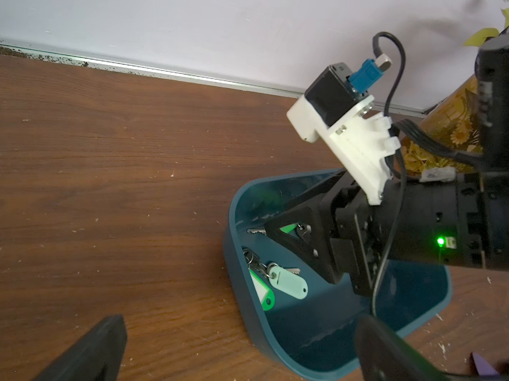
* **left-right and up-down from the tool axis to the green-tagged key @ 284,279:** 0.053 meters to the right, 0.121 meters down.
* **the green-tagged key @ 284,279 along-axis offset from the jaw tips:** 0.130 meters.
